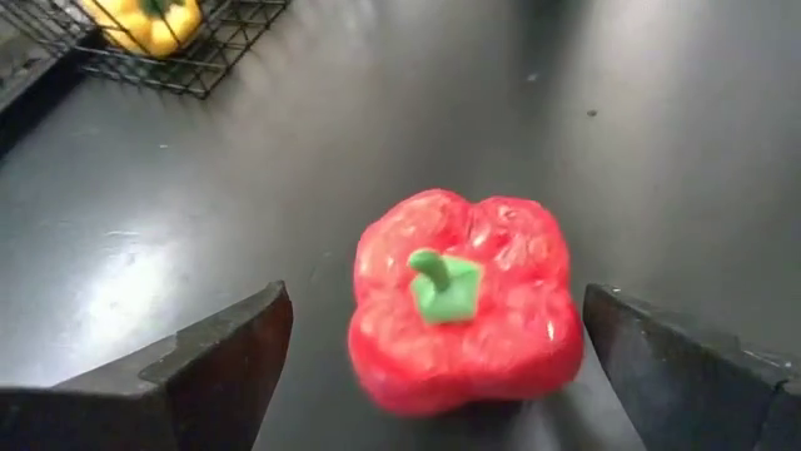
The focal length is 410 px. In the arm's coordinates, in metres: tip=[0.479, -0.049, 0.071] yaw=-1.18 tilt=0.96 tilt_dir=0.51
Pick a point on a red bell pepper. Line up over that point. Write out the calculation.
Red bell pepper: at (466, 333)
Where the gripper would land: (441, 301)
Offset right in the image: about 0.005 m
Offset up in the image: about -0.011 m
Image right, in the arm's axes = (cos(yaw), sin(yaw)) = (cos(-1.18), sin(-1.18)) = (0.381, -0.925)
Image up, in the arm's axes = (-sin(yaw), cos(yaw)) = (0.925, 0.381)
Move = offset right * image right + offset up * image up = 0.005 * (0.381, -0.925) + (-0.011) * (0.925, 0.381) = (-0.008, -0.009) m
Goal = tip + move = (0.479, -0.049) + (-0.008, -0.009) = (0.471, -0.058) m
Distance to move = sqrt((-0.008)^2 + (-0.009)^2) = 0.012 m
Already lined up (within 0.02 m)? 0.012 < 0.02, so yes
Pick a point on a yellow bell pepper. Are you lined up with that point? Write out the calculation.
Yellow bell pepper: at (145, 41)
Where the gripper would land: (441, 301)
Offset right in the image: about -0.226 m
Offset up in the image: about 0.257 m
Image right, in the arm's axes = (cos(yaw), sin(yaw)) = (cos(-1.18), sin(-1.18)) = (0.381, -0.925)
Image up, in the arm's axes = (-sin(yaw), cos(yaw)) = (0.925, 0.381)
Move = offset right * image right + offset up * image up = -0.226 * (0.381, -0.925) + 0.257 * (0.925, 0.381) = (0.152, 0.307) m
Goal = tip + move = (0.479, -0.049) + (0.152, 0.307) = (0.631, 0.258) m
Distance to move = sqrt(0.152^2 + 0.307^2) = 0.343 m
Lined up (within 0.02 m)? 0.343 >= 0.02, so no
